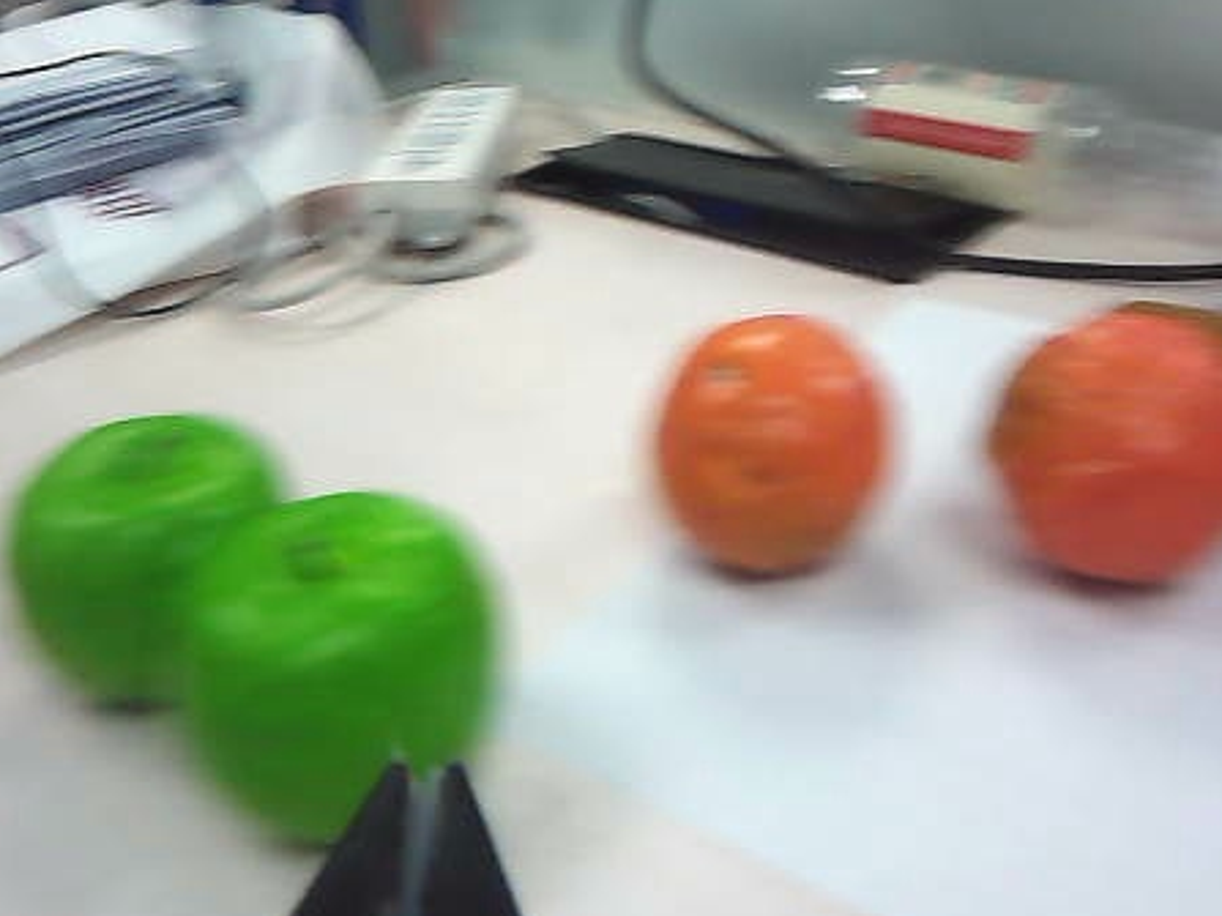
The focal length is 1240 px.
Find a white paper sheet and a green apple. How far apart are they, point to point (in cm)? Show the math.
White paper sheet: at (1010, 758), depth ≈ 31.1 cm
Green apple: at (337, 641), depth ≈ 27.5 cm
Difference in the image plane ≈ 16.6 cm
Depth difference = 31.1 − 27.5 = 3.6 cm
Straight-line distance = √(difference in the image plane² + depth difference²) = √(16.6² + 3.6²) = 17.0 cm
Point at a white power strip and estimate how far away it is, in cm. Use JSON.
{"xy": [433, 179], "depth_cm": 62.0}
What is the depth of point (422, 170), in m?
0.630
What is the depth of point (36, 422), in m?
0.518
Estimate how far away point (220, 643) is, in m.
0.280
